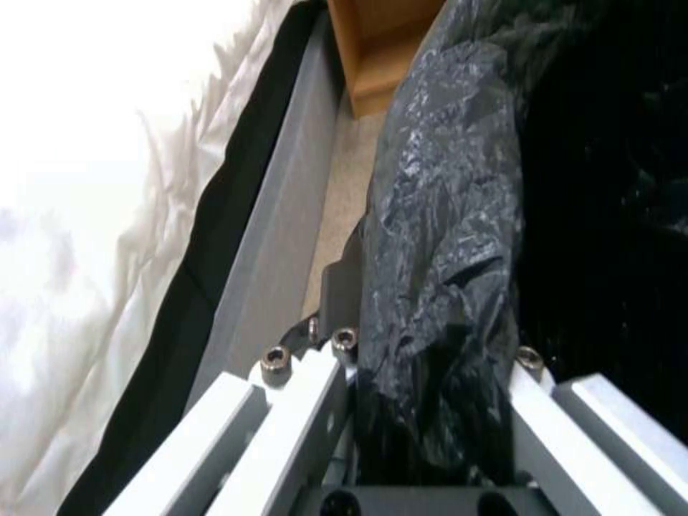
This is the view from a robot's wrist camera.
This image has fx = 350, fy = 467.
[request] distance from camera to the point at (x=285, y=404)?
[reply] 7.6 centimeters
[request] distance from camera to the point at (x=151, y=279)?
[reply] 35.1 centimeters
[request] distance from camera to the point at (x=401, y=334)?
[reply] 8.1 centimeters
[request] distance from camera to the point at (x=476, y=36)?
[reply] 10.8 centimeters
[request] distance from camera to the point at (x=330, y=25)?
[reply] 108.2 centimeters
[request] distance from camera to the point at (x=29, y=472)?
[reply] 24.4 centimeters
